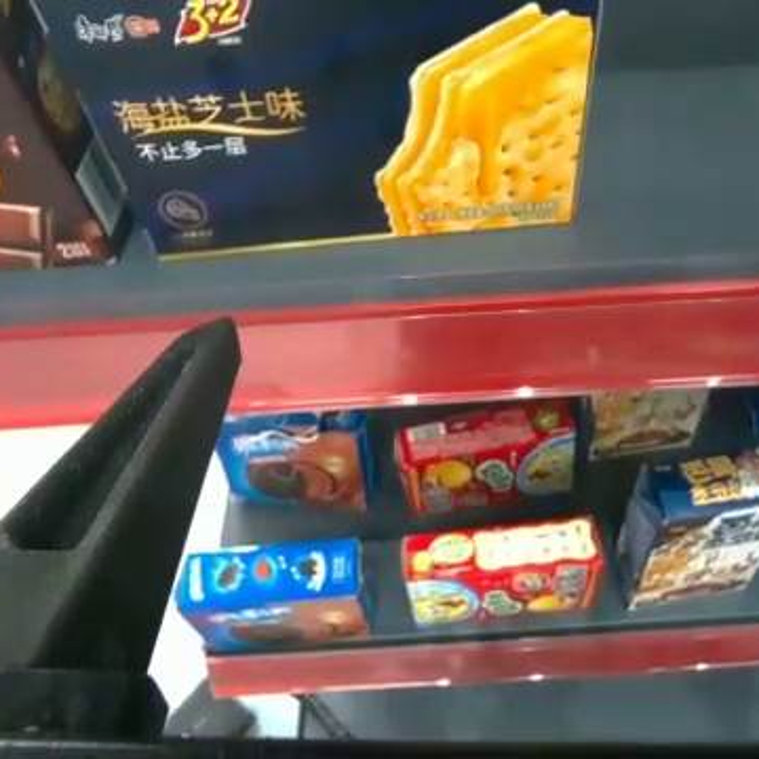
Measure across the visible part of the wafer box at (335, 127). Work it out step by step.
True size ~ 14.2 cm
Endpoints: (95, 127), (582, 127)
Apparent size = 582 - 95 = 487 px
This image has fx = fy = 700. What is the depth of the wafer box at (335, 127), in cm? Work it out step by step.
Distance from the camera = focal length * true size / apparent size = 700 * 14.2 / 487 = 20.4 cm
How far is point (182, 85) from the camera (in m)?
0.188
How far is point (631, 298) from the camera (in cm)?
22.5
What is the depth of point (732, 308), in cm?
22.9
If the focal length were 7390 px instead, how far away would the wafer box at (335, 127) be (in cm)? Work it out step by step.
Distance from the camera = focal length * true size / apparent size = 7390 * 14.2 / 487 = 215.5 cm
